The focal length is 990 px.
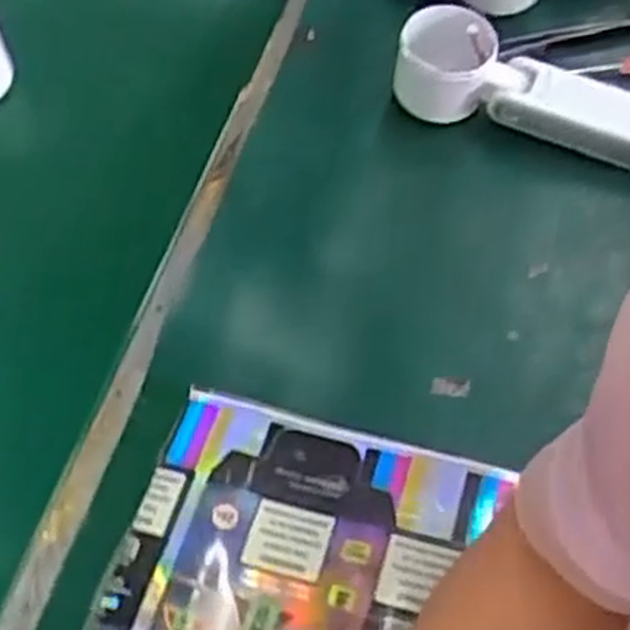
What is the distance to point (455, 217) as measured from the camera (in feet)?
1.93

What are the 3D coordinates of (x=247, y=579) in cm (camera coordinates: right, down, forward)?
(-3.2, 12.8, 47.6)

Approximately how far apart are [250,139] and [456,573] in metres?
0.33

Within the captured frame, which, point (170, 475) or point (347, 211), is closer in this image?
point (170, 475)

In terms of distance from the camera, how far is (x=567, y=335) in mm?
542

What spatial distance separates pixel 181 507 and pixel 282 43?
13.53 inches

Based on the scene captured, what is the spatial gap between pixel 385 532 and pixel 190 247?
213mm

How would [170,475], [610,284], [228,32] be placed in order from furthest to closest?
[228,32] → [610,284] → [170,475]

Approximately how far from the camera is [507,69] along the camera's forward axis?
0.60 meters

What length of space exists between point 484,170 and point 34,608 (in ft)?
1.16

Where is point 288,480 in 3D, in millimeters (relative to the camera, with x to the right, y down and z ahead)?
(-13, 84, 505)

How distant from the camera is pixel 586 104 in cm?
60.0

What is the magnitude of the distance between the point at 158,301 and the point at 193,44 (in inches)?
51.01

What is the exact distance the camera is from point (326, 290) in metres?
0.57

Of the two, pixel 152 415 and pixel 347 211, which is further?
pixel 347 211

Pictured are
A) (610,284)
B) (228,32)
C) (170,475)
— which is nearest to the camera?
(170,475)

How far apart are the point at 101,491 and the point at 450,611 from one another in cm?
19.1

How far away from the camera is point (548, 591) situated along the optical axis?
1.351 ft

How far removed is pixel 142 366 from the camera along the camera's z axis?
54.6 cm

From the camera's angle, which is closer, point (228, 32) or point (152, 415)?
point (152, 415)

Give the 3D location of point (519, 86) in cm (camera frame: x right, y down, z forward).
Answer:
(12.3, -13.7, 60.1)

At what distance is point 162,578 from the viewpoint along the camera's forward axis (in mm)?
474

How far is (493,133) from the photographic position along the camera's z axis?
0.62 metres
